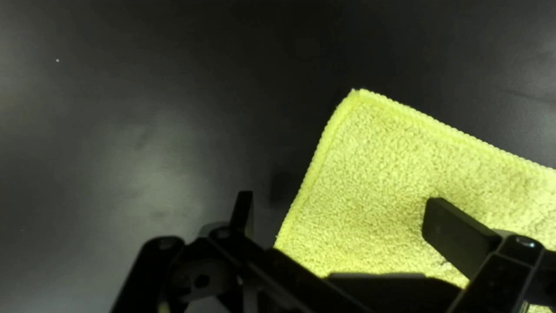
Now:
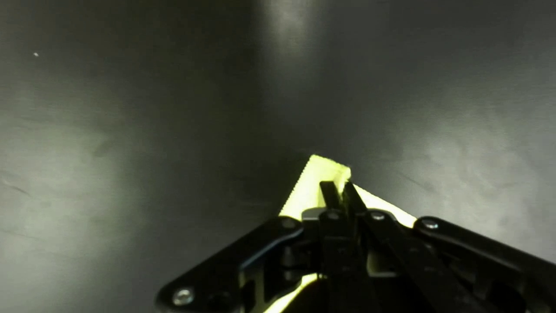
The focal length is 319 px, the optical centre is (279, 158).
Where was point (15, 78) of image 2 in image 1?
[50, 90]
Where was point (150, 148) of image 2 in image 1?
[186, 131]
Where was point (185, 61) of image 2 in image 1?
[196, 21]
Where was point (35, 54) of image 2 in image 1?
[57, 60]
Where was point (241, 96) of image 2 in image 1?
[268, 45]
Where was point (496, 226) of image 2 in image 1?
out of view
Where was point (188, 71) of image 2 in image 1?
[202, 33]
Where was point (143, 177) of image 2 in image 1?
[187, 163]
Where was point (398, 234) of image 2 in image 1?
on the gripper
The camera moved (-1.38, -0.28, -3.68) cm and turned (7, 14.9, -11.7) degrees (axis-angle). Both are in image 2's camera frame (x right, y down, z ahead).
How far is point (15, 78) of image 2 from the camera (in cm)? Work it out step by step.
Match in image 1: (50, 90)
Lens distortion: small
Without the rotation = (50, 90) rotated by (-7, -14.9, 11.7) degrees = (-75, 53)
Shift in x = -75 - 15 = -90 px
Pixels from centre = -75 - 279 = -354 px
Depth = (focal length * move right - pixels from centre * move ahead) / shift = (319 * (-1.38) - (-354) * (-3.68)) / (-90) = (-440.22 - 1302.72) / (-90) = -1742.94 / (-90) = 19.4 cm
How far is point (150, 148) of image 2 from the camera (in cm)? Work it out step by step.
Match in image 1: (186, 131)
Lens distortion: small
Without the rotation = (186, 131) rotated by (-7, -14.9, 11.7) degrees = (92, 140)
Shift in x = 92 - 150 = -58 px
Pixels from centre = 92 - 279 = -187 px
Depth = (focal length * move right - pixels from centre * move ahead) / shift = (319 * (-1.38) - (-187) * (-3.68)) / (-58) = (-440.22 - 688.16) / (-58) = -1128.38 / (-58) = 19.5 cm
